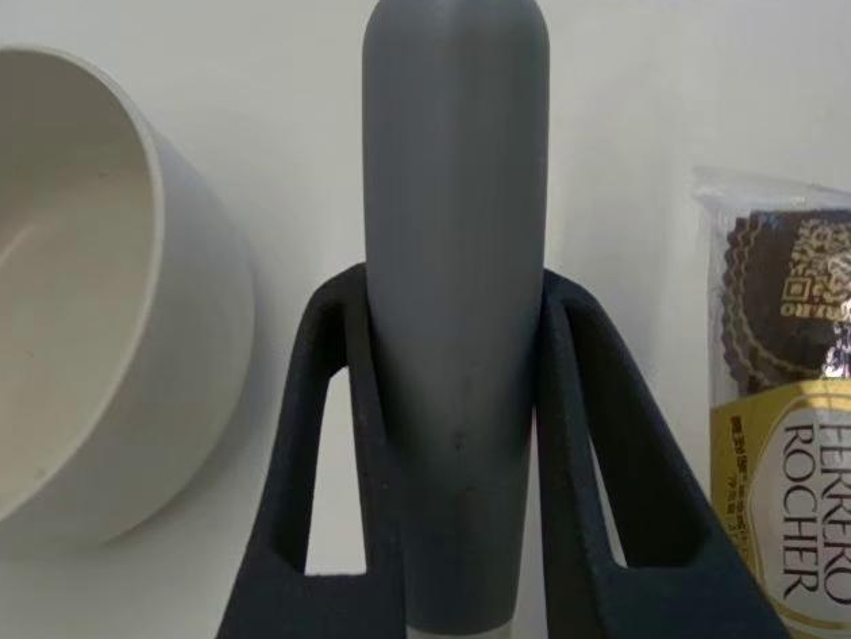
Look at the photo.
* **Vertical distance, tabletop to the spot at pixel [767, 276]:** 3 centimetres
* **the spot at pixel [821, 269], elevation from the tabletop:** 3 centimetres
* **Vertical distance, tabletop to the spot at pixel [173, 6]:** 0 centimetres
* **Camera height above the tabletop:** 19 centimetres
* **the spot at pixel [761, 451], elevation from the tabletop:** 3 centimetres
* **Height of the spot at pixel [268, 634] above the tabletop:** 12 centimetres
